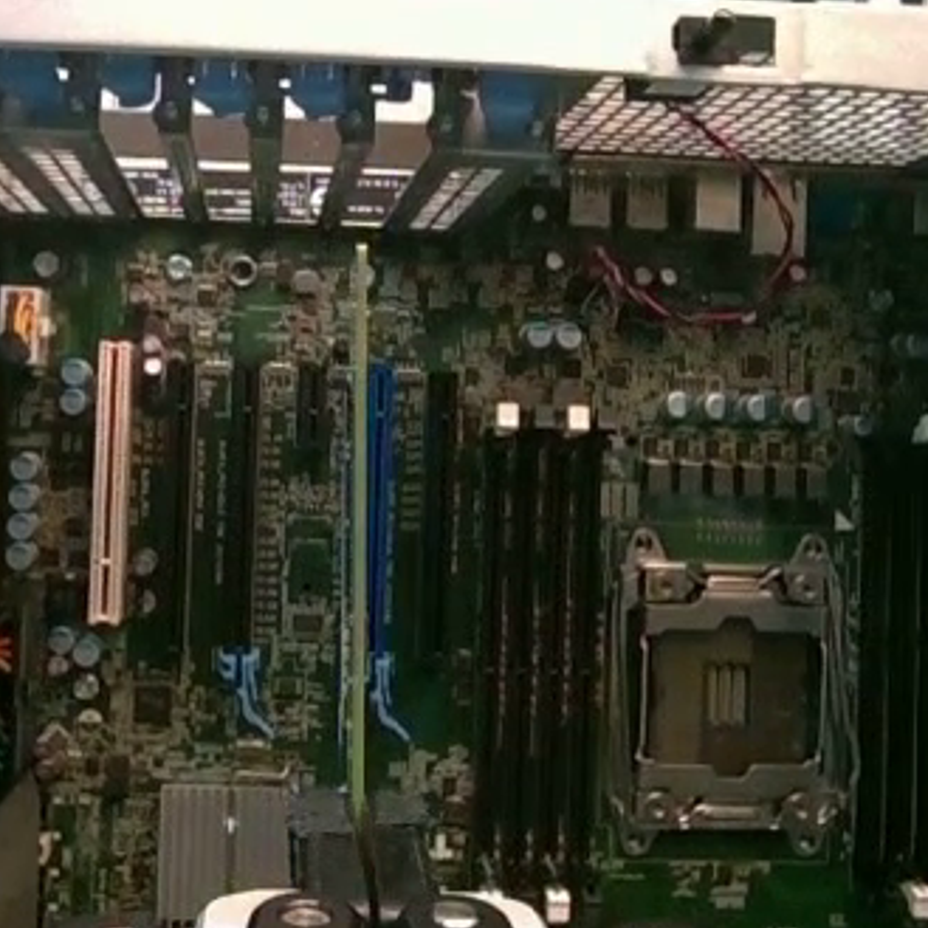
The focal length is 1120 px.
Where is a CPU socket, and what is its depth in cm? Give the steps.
Pixel: (731, 650)
Edge pixels: (733, 565), (733, 830)
Size in pixels = 830 − 565 = 265 px
True size ≈ 8.4 cm
Distance = focal length × true size ÷ size in pixels = 1120 × 8.4 ÷ 265 = 35.5 cm
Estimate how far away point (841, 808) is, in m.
0.35
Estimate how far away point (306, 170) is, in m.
0.28
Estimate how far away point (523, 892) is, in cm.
34.3
